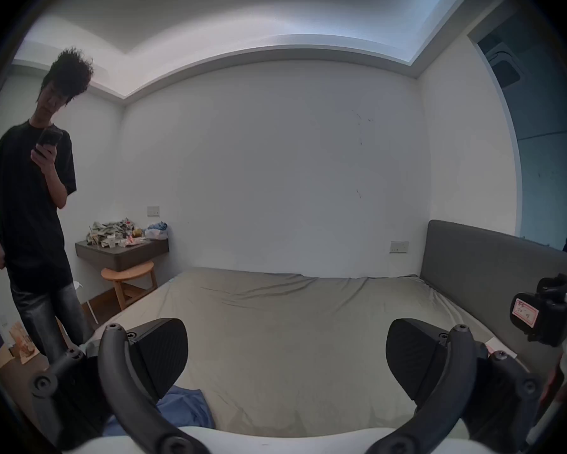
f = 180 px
Operator: Does the gap between the lens and point (288, 129) exceed 2 m? Yes or no?
Robot: No
Operator: How much distance lies between point (322, 228) and point (292, 88), point to point? Reply in plain English.
Robot: Somewhere around 1.17 m.
Operator: How far off is point (229, 263) from point (262, 140)? Reply in plain English.
Robot: approx 1.02 m
Operator: What distance separates point (199, 182) from the camera? Reply in plain English.
Robot: Maybe 1.37 m.
Operator: What depth would a depth sensor at the camera report for point (262, 140)? Reply in plain English.
Robot: Roughly 1.27 m.
Operator: whats closer to the camera point (322, 228) or point (270, 363)
Reply in plain English.
Robot: The closer one is point (270, 363).
Operator: Find the real distance, not the image one, between point (270, 363) and point (199, 182). Reply in plain English.
Robot: Roughly 1.37 m.
Operator: how far away is point (292, 88) from the camera in this shot
Reply in plain English.
Robot: Estimated at 1.19 m.
